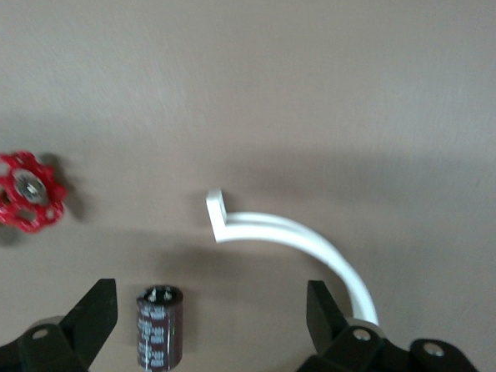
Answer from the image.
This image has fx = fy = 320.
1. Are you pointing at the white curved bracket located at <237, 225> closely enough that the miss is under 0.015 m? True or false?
False.
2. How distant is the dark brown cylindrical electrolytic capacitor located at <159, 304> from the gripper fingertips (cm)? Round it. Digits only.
6
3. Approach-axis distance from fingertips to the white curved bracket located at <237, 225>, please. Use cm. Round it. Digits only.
3
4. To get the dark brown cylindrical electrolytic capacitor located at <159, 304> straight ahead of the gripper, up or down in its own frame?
down
